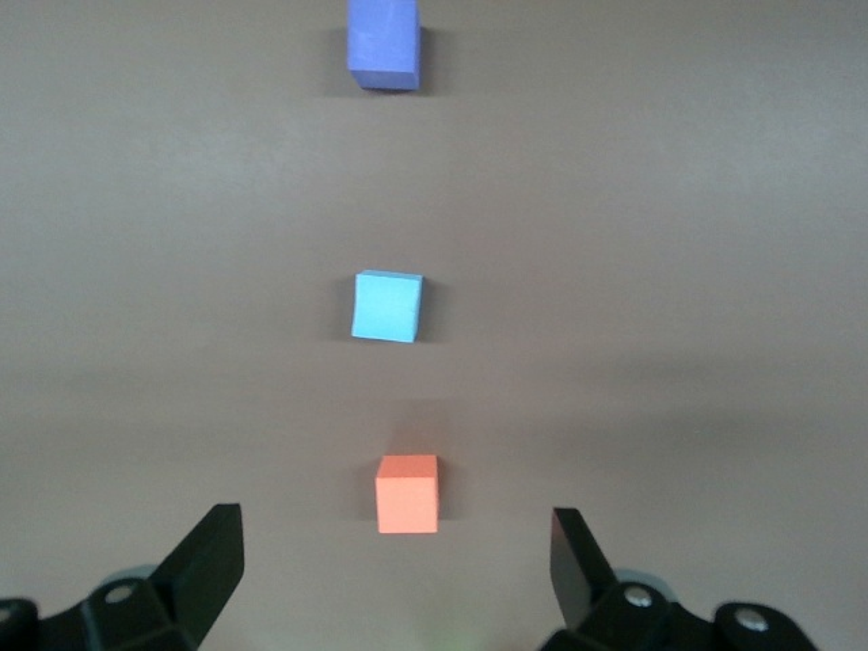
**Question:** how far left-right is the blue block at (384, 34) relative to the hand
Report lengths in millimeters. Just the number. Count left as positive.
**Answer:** 33

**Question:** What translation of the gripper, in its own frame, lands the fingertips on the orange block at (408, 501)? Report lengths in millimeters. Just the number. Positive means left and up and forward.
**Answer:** (15, -163, 363)

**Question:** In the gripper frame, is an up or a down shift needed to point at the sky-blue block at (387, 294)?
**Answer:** up

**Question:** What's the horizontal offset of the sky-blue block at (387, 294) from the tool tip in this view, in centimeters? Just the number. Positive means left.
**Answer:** 3.4

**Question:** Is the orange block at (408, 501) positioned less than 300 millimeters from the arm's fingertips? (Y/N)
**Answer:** N

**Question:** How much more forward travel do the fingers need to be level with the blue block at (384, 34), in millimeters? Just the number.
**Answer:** 333

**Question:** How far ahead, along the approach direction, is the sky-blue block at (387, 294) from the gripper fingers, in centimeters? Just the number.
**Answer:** 35.2

